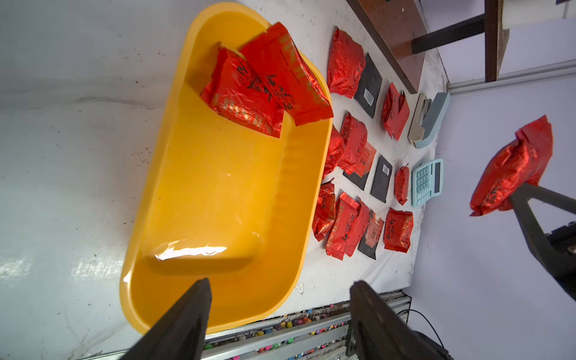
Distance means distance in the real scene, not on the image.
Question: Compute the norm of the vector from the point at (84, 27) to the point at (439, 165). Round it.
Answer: 82 cm

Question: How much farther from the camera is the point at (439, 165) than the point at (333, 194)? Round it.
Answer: 35 cm

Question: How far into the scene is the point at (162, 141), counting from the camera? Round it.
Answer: 13 cm

